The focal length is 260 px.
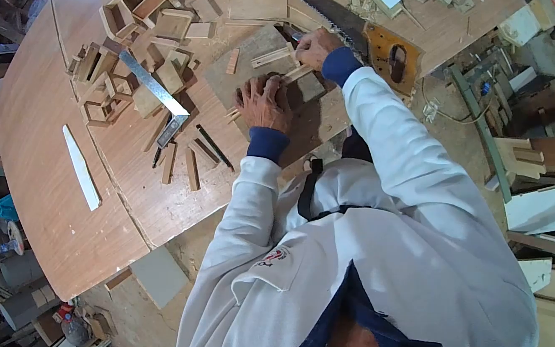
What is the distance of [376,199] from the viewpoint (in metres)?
0.420

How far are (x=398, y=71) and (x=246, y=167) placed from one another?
1.216 ft

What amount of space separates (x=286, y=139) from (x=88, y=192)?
0.632m

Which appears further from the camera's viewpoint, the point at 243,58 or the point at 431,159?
the point at 243,58

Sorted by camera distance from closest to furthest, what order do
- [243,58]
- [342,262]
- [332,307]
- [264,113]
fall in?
[332,307] < [342,262] < [264,113] < [243,58]

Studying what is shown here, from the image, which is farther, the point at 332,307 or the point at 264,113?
the point at 264,113

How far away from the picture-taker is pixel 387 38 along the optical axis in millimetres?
451

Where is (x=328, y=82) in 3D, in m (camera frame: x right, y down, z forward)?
(0.110, -0.189, 0.512)

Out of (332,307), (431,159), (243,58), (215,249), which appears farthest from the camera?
(243,58)

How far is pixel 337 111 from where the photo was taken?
51.6 centimetres

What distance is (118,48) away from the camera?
0.567m

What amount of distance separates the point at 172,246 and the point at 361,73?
149.2 cm

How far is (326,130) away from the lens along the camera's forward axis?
0.524m

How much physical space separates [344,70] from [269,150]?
194 millimetres

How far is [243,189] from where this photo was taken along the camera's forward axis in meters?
0.426

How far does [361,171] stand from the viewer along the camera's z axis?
19.07 inches

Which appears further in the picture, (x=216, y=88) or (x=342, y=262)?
(x=216, y=88)

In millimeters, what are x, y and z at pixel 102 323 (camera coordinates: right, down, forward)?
(-1563, 1410, 1662)

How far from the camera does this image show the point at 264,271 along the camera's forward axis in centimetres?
27.5

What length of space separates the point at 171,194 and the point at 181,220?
0.228 feet

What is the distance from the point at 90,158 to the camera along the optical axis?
2.067 feet

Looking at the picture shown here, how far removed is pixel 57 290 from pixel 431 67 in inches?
61.31

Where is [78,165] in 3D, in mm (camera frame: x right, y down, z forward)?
(-620, -22, 634)
